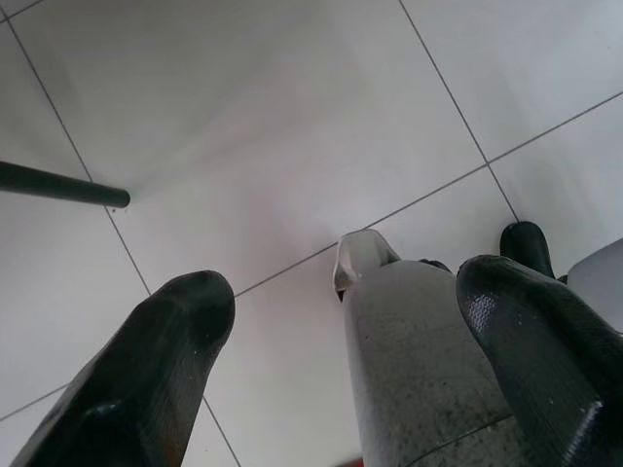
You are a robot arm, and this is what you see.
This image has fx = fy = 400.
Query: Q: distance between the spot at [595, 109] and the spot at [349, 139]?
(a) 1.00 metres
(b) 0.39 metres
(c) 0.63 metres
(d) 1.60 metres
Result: b
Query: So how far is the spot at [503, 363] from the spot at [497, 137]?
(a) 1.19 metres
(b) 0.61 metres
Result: b
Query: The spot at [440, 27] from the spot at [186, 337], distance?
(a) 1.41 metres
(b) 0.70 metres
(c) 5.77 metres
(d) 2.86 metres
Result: b
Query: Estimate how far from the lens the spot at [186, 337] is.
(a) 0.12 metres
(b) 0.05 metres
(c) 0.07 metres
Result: c
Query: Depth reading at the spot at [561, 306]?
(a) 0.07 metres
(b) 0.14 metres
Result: a
